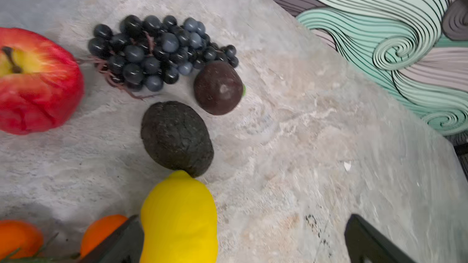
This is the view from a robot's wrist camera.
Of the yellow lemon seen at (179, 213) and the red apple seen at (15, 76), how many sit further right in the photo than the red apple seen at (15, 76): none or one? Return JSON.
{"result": "one"}
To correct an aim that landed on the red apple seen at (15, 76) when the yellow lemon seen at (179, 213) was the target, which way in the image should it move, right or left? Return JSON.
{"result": "right"}
